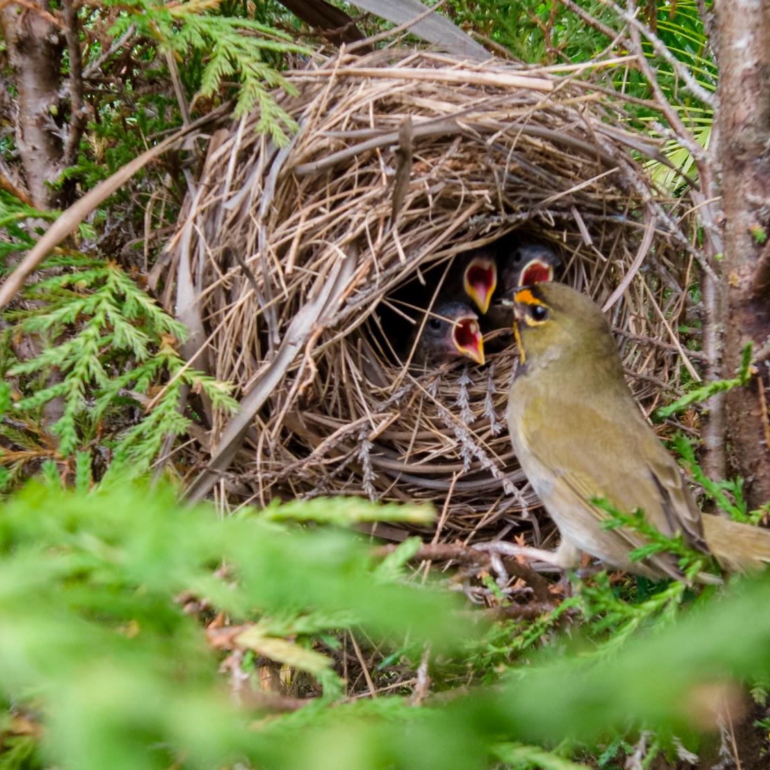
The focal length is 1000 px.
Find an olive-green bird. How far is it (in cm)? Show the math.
Position in the image: (608, 447)
Edge pixels: (510, 299), (726, 567)
Size in the image = √((726 - 510)² + (567 - 299)²) = 344 px
True size ≈ 9.0 cm
Depth = focal length · true size / size in the image = 1000 · 9.0 / 344 = 26.2 cm
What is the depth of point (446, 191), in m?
0.28
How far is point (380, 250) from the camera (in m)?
0.27
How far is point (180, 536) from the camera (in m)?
0.10
